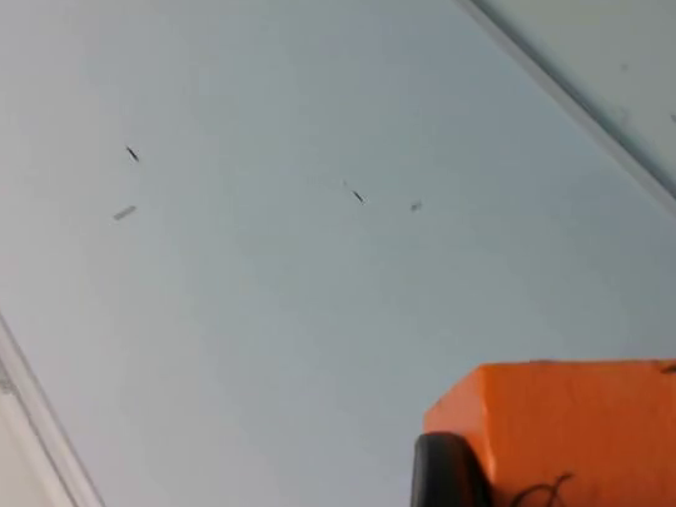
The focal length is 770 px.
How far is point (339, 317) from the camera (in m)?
0.431
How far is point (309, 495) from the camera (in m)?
0.382
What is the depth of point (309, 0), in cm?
55.7
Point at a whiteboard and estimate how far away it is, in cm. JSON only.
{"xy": [243, 343], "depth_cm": 41.8}
